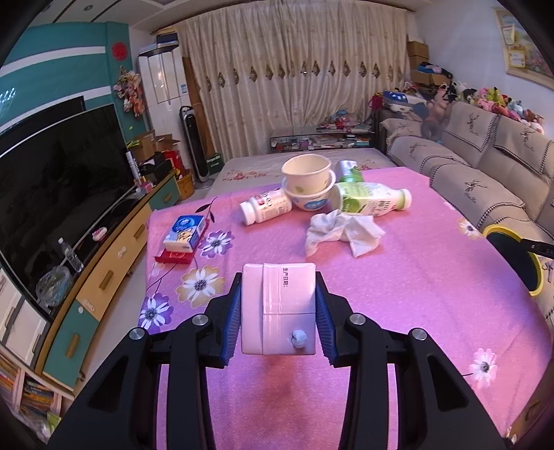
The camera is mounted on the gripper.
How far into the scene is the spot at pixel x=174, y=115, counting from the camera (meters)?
2.01 m
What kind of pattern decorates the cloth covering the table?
Flowers
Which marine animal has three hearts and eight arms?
An octopus
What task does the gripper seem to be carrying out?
Picking up or moving a small package
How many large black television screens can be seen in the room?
One
